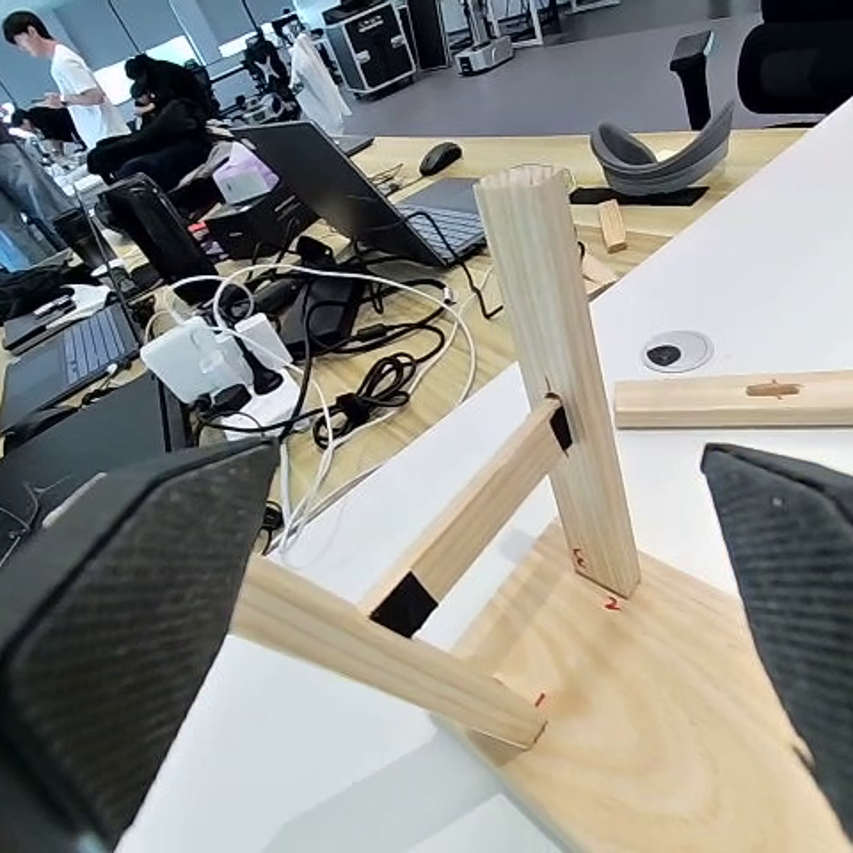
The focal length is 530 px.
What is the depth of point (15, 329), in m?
1.20
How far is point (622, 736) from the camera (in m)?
0.25
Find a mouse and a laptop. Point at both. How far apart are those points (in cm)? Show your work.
Mouse: pixel (445, 151), depth ≈ 111.7 cm
Laptop: pixel (61, 365), depth ≈ 94.4 cm
Offset in the image plane ≈ 80.6 cm
Depth offset = 111.7 − 94.4 = 17.3 cm
Total distance = √(offset in the image plane² + depth offset²) = √(80.6² + 17.3²) = 82.4 cm
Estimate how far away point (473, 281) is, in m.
0.70
